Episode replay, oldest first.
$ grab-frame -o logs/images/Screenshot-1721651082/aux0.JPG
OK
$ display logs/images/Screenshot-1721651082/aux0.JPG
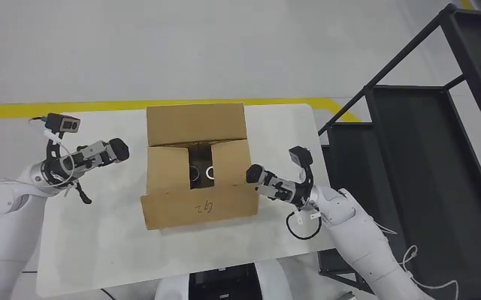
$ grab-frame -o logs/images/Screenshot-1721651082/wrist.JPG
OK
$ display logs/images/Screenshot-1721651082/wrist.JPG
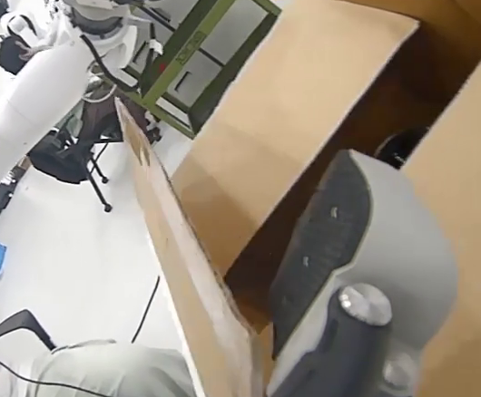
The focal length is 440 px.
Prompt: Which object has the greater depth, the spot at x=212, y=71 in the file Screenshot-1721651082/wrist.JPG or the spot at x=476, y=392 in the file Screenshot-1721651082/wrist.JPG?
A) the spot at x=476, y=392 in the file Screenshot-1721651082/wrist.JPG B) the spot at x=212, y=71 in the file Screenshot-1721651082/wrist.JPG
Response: B

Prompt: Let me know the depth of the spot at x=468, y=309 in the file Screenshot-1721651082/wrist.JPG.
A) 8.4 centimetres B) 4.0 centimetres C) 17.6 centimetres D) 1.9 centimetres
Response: C

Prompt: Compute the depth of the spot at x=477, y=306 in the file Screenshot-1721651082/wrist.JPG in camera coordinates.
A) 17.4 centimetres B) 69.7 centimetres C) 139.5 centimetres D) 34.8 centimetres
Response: A

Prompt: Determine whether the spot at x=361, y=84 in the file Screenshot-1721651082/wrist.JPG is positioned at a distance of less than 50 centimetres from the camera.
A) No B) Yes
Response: B

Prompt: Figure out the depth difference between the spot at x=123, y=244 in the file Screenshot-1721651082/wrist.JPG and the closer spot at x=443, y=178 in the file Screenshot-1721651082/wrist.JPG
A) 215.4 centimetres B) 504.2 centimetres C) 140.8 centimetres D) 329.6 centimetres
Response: A

